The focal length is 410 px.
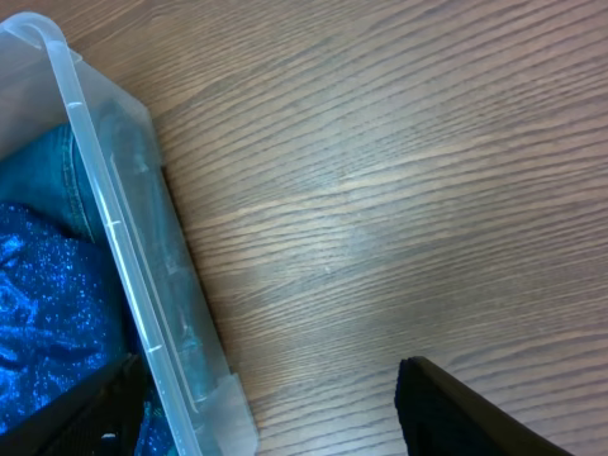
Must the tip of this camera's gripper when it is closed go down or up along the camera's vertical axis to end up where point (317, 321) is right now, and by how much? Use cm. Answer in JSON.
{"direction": "down", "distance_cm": 4.6}

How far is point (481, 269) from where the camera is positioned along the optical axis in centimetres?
33.7

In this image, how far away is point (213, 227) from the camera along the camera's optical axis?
374mm

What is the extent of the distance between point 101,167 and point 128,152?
76mm

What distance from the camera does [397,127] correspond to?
34.5 centimetres

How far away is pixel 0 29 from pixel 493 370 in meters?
0.434

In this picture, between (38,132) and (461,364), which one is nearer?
(461,364)

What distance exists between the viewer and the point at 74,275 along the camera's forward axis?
0.915 ft

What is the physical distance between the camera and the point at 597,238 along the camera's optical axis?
0.323 m

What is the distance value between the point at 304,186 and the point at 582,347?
0.246 metres

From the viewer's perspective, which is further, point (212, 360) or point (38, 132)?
point (38, 132)

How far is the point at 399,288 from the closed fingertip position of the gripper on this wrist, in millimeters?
267

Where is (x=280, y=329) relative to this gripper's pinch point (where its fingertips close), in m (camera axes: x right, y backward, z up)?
(-0.013, -0.270, -0.056)

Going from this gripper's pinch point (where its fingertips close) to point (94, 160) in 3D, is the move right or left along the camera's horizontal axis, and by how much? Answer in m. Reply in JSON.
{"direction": "left", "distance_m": 0.123}

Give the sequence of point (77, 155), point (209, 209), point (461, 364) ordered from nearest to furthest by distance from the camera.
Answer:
point (77, 155), point (461, 364), point (209, 209)

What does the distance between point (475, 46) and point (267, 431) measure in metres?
0.369

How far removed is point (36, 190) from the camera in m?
0.320

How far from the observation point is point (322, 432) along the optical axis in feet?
1.183

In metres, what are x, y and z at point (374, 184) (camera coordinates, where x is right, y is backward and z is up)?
(0.058, -0.349, 0.037)

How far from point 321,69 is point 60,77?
8.04 inches

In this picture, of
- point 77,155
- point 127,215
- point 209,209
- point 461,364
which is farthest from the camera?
point 209,209

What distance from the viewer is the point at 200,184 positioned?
0.375 meters

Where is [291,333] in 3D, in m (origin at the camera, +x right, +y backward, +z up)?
(-0.011, -0.363, -0.093)

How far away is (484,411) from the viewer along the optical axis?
68 mm

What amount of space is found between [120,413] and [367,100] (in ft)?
1.043

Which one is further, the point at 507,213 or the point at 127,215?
the point at 507,213

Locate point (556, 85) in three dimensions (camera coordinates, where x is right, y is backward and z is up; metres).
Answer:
(0.191, -0.325, 0.108)
